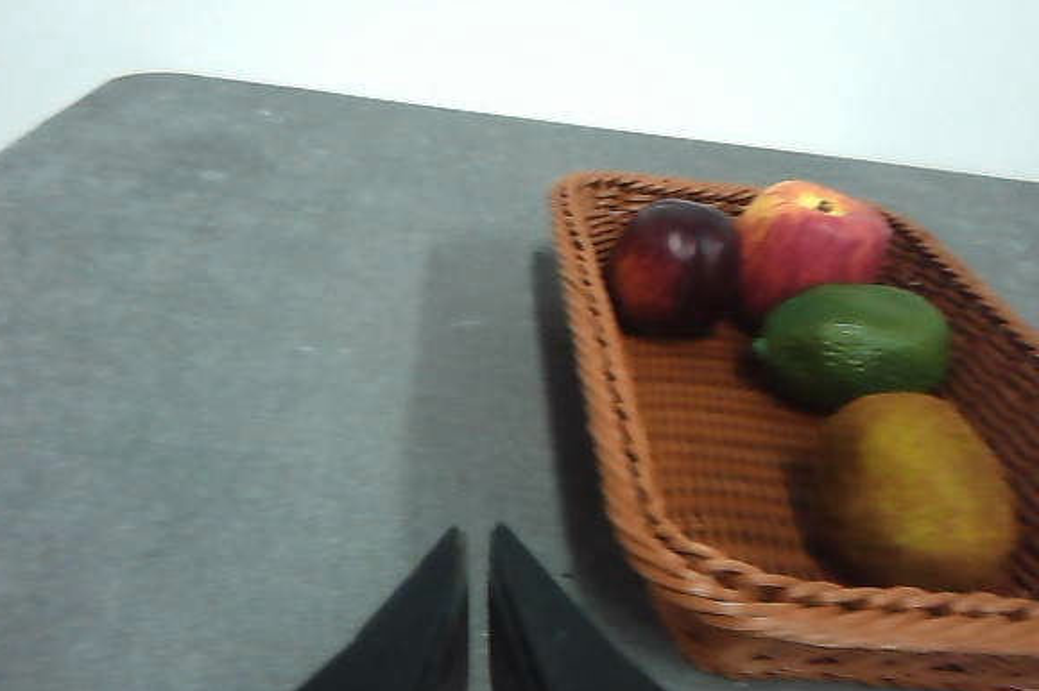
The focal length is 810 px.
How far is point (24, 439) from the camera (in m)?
0.296
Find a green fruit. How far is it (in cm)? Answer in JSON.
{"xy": [853, 339], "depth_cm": 33.3}
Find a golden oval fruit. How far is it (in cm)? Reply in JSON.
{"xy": [910, 491], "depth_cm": 24.9}
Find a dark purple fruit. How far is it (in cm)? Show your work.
Location: (674, 264)
Edge pixels: (673, 199), (673, 335)
Size in the image = 335 - 199 = 136 px
Physical size: about 6.5 cm
Depth = focal length * physical size / size in the image = 810 * 6.5 / 136 = 38.7 cm
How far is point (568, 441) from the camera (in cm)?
33.5
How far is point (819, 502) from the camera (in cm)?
27.2
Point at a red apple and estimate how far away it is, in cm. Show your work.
Location: (810, 238)
Edge pixels: (740, 257), (880, 216)
Size in the image = sqrt((880 - 740)^2 + (257 - 216)^2) = 146 px
Physical size: about 6.6 cm
Depth = focal length * physical size / size in the image = 810 * 6.6 / 146 = 36.6 cm
